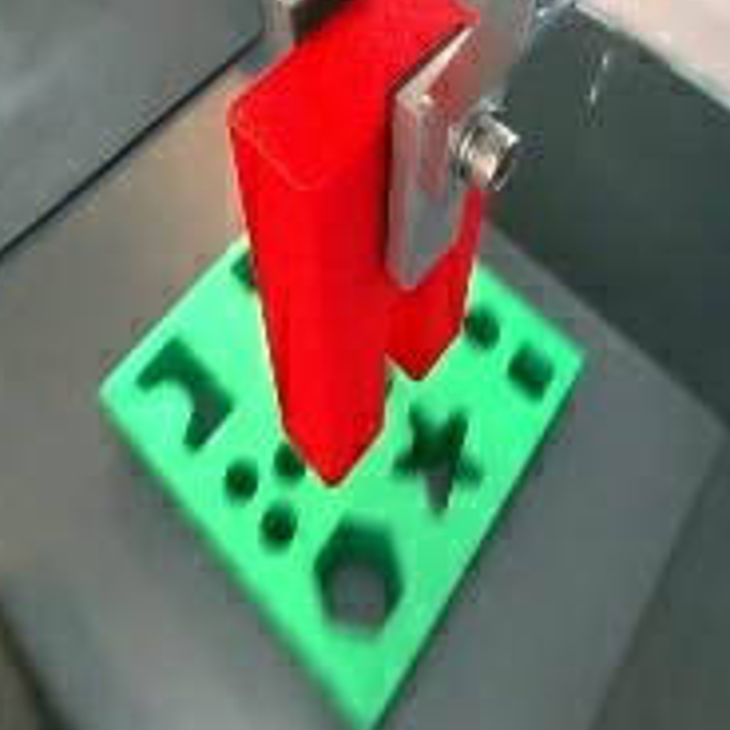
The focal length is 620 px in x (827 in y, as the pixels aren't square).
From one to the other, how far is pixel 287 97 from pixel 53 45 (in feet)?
1.559

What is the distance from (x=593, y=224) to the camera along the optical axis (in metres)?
0.469

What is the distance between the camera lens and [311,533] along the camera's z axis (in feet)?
1.204

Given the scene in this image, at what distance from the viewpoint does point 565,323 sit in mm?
494

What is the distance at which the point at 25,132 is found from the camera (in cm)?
49.3

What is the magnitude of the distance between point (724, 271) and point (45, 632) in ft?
1.565

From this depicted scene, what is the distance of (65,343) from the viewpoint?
465mm

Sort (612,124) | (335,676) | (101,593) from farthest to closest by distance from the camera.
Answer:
(612,124)
(101,593)
(335,676)

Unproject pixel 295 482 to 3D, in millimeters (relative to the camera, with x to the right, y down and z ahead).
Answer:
(-46, 57, 409)

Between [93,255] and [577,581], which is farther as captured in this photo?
[93,255]

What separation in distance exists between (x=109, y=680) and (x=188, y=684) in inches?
1.91

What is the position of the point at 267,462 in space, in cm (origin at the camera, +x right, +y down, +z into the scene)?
(-6.0, 4.5, 38.3)

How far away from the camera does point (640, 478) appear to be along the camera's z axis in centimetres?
44.5

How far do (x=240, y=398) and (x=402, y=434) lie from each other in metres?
0.106

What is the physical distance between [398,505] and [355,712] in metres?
0.090

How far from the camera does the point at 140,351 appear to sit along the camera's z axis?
1.341 feet

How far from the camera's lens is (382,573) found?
40.4 cm

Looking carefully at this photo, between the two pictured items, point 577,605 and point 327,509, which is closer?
point 327,509

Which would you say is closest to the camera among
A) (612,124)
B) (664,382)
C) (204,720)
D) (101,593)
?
(204,720)

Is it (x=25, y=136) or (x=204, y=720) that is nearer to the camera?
(x=204, y=720)

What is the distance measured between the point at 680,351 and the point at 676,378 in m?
0.019

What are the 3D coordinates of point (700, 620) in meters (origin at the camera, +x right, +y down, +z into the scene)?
(0.199, 0.114, 0.380)

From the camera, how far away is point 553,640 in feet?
1.312
